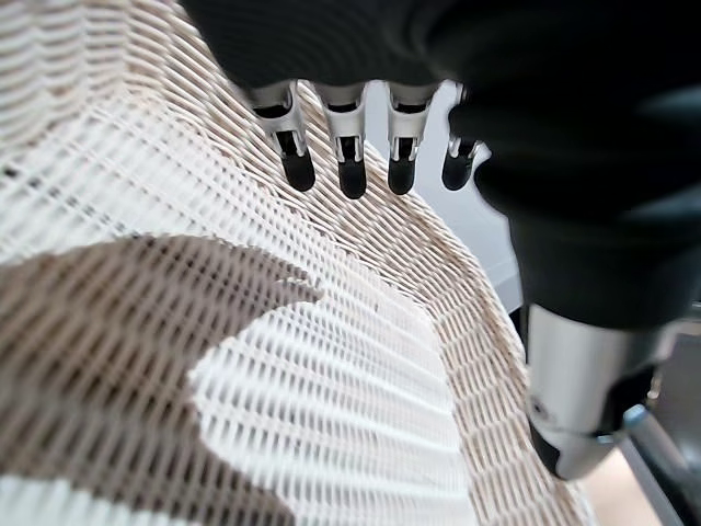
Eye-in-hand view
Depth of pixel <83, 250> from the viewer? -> 11.5 cm
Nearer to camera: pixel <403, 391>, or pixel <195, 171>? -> Pixel <195, 171>
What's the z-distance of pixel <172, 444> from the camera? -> 10.6 cm
